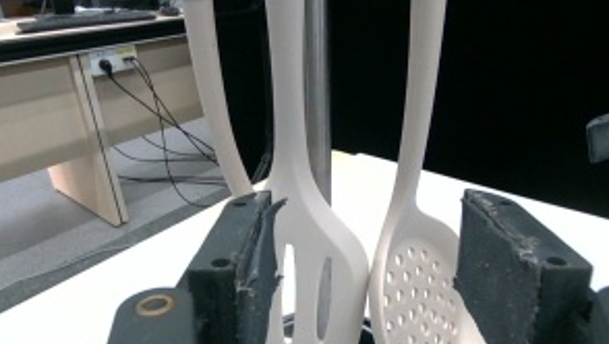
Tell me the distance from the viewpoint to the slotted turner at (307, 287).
about 22.6 cm
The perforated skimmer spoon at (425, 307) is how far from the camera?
about 24.4 cm
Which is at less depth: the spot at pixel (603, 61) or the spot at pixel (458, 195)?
the spot at pixel (458, 195)
